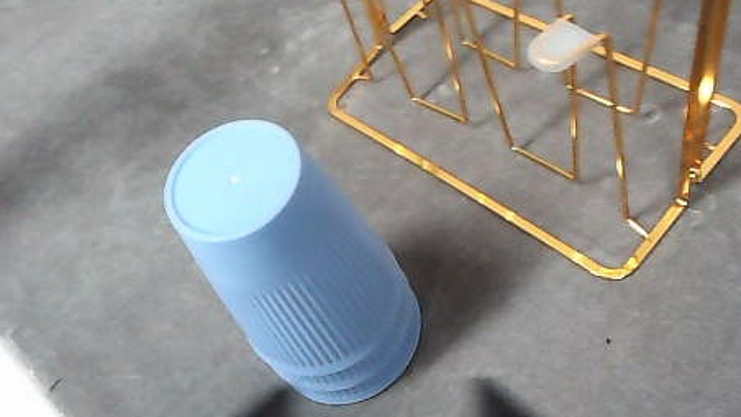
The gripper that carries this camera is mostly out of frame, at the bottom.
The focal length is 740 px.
[request] Does the TCP fall short of the cupholder at x=707, y=18 after 31cm along its heading? Format: JSON
[reply] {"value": false}
[request] Looking at the image, is the cupholder at x=707, y=18 situated on the gripper's left or right? Format: JSON
[reply] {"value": "right"}
[request] Estimate the vertical offset, in the tool frame, from the end-effector axis to the cupholder at x=707, y=18. Measure in centimetres. Format: JSON Count down as positive.
[reply] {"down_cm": -4.3}
